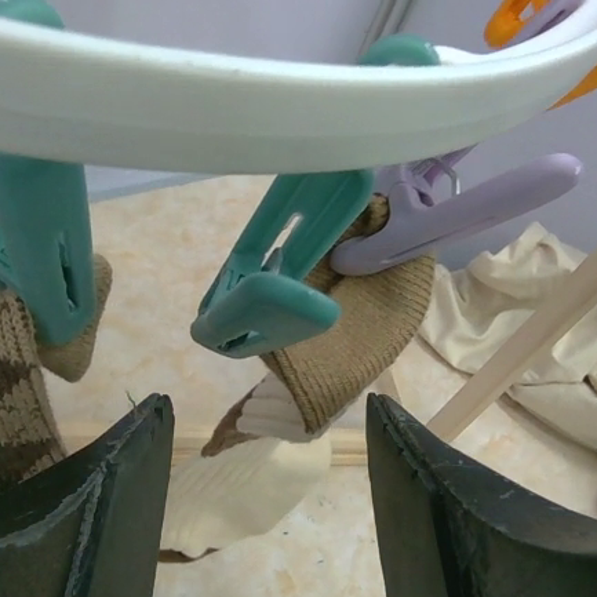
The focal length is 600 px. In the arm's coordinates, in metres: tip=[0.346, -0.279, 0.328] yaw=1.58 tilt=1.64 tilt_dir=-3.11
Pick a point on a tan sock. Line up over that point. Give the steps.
Tan sock: at (356, 338)
Going straight down, the gripper lands at: (269, 408)
Offset right in the image ≈ 0.013 m
Offset up in the image ≈ 0.005 m
Image right, in the arm's axes = (cos(yaw), sin(yaw)) = (cos(1.58), sin(1.58)) = (-0.009, 1.000)
Image up, in the arm's axes = (-sin(yaw), cos(yaw)) = (-1.000, -0.009)
Move = offset right × image right + offset up × image up = 0.013 × (-0.009, 1.000) + 0.005 × (-1.000, -0.009) = (-0.005, 0.013) m
Goal = tip + move = (0.346, -0.279) + (-0.005, 0.013) = (0.341, -0.266) m
Distance to move = √((-0.005)² + 0.013²) = 0.014 m
Lined up before the move (within 0.02 m)? 0.014 < 0.02, so yes
